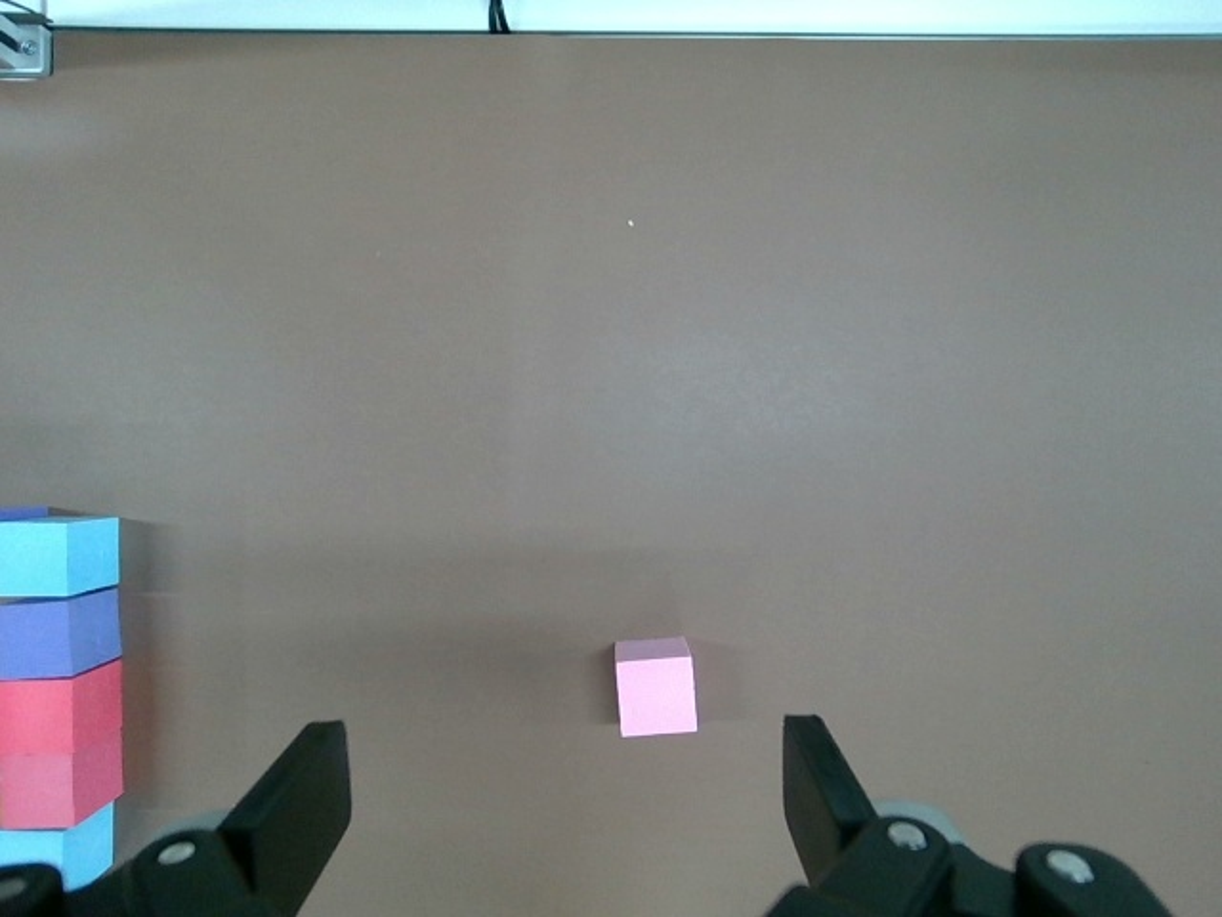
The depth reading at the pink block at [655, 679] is 58.2 cm.
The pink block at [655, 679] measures 6.0 cm across.
